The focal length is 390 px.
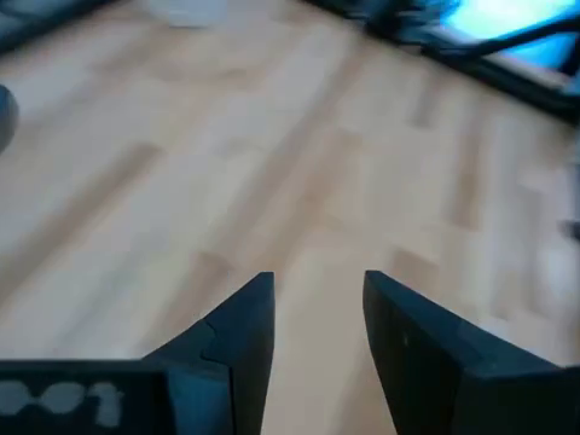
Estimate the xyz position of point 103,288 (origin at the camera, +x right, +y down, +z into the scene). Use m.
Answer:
(-0.155, 0.059, 0.321)

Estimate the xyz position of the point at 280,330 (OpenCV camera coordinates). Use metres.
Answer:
(-0.008, 0.098, 0.337)

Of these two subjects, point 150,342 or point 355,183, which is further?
point 355,183

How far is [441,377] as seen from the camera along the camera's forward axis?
0.215 ft

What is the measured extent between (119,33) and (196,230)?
0.332 m

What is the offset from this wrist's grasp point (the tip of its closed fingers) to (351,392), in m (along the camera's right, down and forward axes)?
(0.041, 0.123, 0.210)

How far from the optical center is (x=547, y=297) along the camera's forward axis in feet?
1.411

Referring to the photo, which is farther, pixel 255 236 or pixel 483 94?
pixel 483 94

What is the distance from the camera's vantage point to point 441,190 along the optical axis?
1.620ft

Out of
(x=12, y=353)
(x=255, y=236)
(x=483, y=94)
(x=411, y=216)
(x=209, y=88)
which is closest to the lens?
(x=12, y=353)

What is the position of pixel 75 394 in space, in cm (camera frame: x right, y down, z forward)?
(-2.0, 1.6, 3.5)

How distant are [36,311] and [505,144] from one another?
0.627 m

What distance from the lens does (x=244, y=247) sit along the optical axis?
37.6cm

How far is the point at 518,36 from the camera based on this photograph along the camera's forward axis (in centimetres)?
65.4

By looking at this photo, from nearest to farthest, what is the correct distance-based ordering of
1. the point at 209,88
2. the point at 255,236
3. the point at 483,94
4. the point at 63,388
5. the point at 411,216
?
the point at 63,388, the point at 255,236, the point at 411,216, the point at 209,88, the point at 483,94

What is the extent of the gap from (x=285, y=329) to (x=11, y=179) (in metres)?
0.288

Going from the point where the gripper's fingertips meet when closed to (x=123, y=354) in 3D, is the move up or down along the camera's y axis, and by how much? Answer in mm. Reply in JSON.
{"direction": "down", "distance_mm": 84}

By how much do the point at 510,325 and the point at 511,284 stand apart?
0.172 ft

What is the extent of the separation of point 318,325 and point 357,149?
24.7cm

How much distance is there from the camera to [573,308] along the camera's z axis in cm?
43.1

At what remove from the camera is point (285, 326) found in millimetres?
339

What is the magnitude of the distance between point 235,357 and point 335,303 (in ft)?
1.025

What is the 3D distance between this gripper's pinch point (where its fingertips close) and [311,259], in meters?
0.279

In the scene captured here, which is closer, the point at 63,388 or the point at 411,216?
the point at 63,388

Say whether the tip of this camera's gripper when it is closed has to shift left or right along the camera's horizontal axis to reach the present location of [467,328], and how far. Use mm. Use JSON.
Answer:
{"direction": "right", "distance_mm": 23}

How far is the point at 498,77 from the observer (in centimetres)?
68.1

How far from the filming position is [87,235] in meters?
0.345
